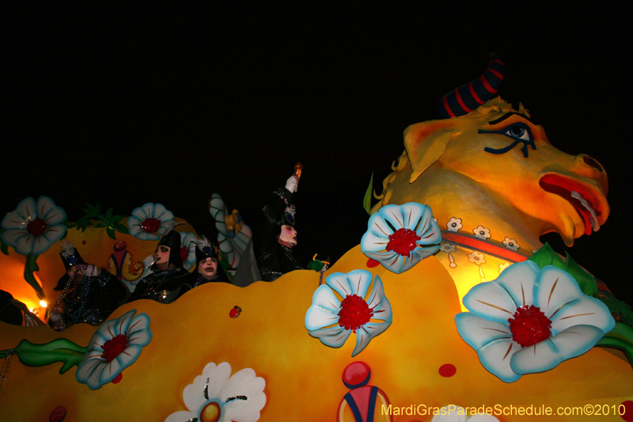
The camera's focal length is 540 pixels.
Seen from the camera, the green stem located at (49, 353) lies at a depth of 4.6 meters.
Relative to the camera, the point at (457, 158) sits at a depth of 5.3 meters.
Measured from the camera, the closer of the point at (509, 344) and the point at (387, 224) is the point at (509, 344).
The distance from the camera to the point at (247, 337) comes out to 4.3 meters.
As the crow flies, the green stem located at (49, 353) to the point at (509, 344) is 3.7 meters.
